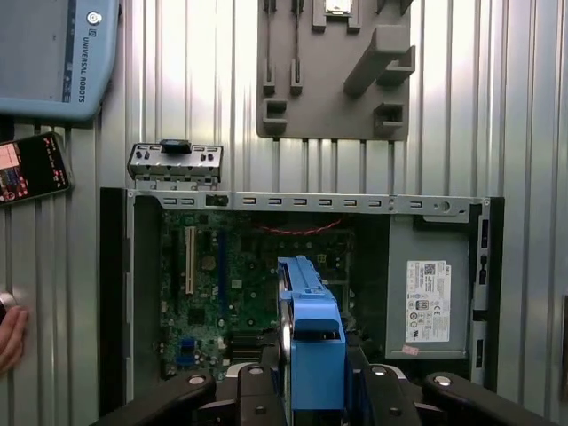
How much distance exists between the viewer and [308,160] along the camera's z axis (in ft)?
1.571

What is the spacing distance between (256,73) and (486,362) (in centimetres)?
42.7

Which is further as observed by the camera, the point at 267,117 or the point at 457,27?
the point at 457,27

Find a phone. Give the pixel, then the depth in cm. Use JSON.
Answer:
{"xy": [31, 169], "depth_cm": 45.1}

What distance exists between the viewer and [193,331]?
1.515ft

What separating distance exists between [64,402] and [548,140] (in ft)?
2.518

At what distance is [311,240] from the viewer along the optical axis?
463 mm

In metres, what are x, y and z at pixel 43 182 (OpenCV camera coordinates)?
(-0.312, -0.046, 0.452)

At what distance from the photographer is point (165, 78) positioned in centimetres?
46.8

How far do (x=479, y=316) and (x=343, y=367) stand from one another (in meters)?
0.252

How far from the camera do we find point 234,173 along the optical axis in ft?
1.559

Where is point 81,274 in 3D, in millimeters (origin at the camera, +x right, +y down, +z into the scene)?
(-274, 77, 471)

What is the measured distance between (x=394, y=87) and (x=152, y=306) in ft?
1.387

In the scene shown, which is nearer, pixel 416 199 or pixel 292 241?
pixel 416 199

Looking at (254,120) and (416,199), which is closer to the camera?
(416,199)

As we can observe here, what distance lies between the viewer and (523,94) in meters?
0.488

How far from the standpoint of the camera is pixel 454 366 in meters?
0.345

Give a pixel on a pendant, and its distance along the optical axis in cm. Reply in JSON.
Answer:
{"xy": [53, 49], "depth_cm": 43.1}

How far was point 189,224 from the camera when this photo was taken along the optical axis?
17.99 inches
